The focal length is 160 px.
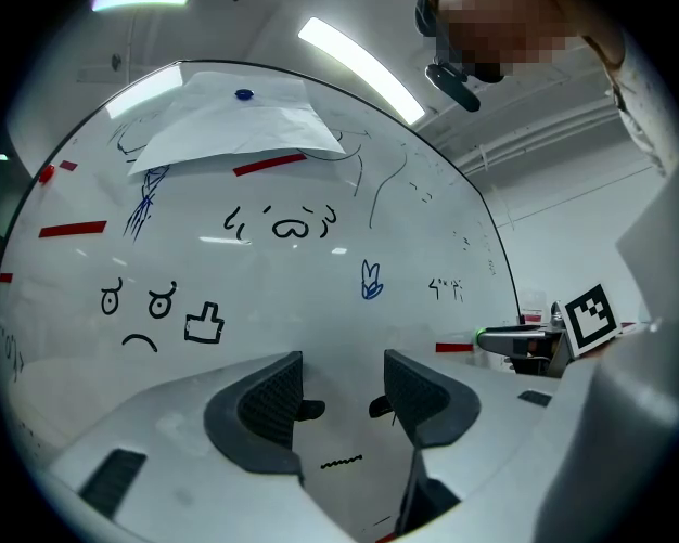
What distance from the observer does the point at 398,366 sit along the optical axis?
76 mm

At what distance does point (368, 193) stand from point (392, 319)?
0.147m

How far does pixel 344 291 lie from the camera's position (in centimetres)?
13.3

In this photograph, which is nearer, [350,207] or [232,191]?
[232,191]

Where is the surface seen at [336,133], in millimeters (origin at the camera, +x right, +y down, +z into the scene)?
(-5, -210, 207)

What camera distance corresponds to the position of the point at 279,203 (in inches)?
5.20

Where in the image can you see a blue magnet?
(244, 94)

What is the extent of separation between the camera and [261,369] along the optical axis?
0.066m

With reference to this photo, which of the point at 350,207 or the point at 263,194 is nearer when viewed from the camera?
the point at 263,194

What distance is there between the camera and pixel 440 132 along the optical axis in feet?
5.537

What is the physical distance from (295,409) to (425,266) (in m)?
0.197

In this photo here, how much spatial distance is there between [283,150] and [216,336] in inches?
7.48

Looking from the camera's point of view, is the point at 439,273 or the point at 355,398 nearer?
the point at 355,398

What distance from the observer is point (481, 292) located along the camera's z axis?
25.5 centimetres

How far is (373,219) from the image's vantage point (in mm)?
175

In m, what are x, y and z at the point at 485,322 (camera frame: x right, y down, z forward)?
(0.269, 0.094, 0.234)

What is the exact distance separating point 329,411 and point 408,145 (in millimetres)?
498

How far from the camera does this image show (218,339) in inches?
3.34
